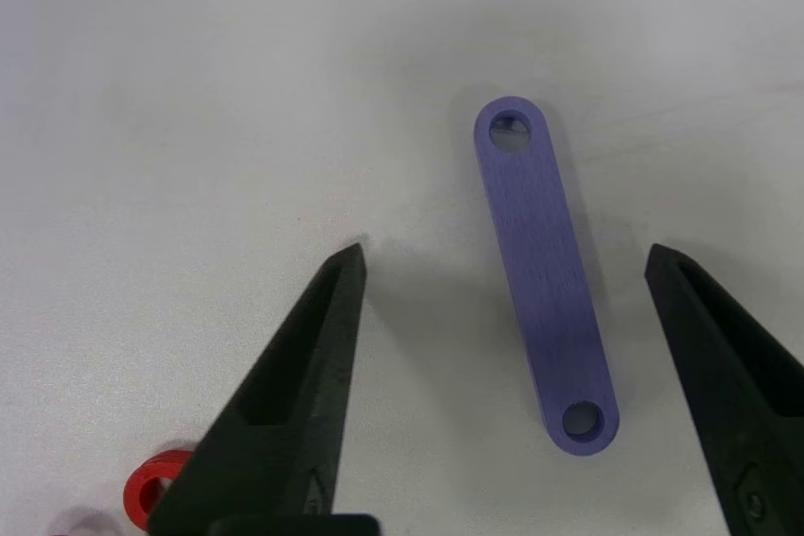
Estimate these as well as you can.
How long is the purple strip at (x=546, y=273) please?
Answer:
About 3.5 inches.
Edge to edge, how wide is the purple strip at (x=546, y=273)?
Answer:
Around 0.7 inches across.
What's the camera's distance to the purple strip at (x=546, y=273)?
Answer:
The camera is 4.9 inches from the purple strip at (x=546, y=273).
